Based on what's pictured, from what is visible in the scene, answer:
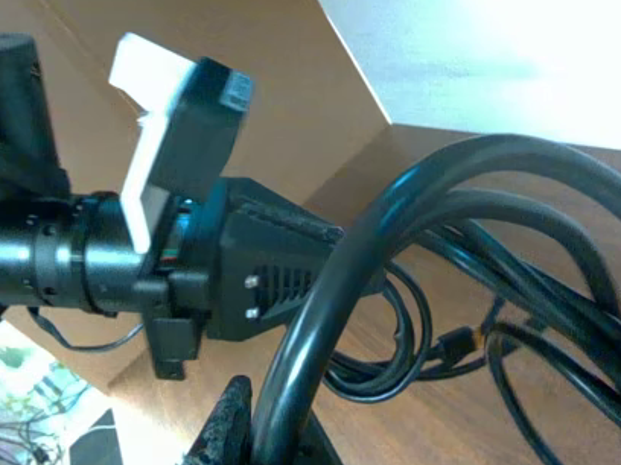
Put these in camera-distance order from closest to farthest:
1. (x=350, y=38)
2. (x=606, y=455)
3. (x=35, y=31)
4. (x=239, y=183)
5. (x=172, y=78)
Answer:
(x=172, y=78) < (x=239, y=183) < (x=606, y=455) < (x=35, y=31) < (x=350, y=38)

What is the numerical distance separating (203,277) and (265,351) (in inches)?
23.81

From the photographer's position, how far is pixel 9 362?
239.9cm

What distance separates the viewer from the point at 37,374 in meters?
2.476

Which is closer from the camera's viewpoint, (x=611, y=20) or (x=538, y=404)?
(x=538, y=404)

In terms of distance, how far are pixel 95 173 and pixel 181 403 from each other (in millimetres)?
422

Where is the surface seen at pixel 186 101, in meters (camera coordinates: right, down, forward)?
(-0.042, -0.044, 0.162)

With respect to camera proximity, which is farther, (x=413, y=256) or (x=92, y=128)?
(x=92, y=128)

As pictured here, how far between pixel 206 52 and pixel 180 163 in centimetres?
78.4

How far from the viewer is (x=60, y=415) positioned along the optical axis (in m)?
2.505

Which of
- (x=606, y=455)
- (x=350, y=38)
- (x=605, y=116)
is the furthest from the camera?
(x=350, y=38)

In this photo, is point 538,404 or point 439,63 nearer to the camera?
point 538,404

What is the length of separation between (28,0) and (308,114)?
1.743 ft

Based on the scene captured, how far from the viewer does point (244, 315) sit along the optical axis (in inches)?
8.92

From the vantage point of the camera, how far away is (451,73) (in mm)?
837

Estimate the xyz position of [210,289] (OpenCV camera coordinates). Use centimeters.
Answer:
(-4.0, 2.3, 19.4)

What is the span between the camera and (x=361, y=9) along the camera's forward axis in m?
0.892

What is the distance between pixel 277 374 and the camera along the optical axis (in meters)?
0.080

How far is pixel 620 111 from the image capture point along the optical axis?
2.112 ft

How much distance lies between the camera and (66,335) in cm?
89.3

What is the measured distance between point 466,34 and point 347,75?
33.2cm

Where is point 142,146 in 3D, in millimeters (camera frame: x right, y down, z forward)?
(-62, -32, 177)

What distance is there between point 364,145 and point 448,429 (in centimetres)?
69.7
